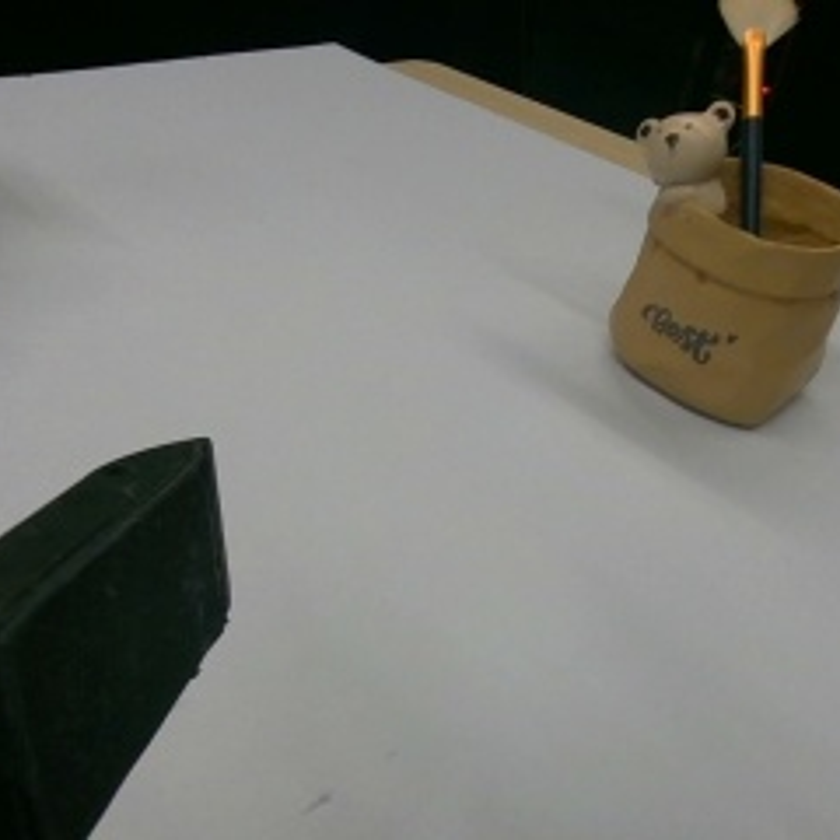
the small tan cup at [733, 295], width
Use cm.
About 7.3 centimetres.
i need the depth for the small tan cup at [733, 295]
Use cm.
About 25.9 centimetres.
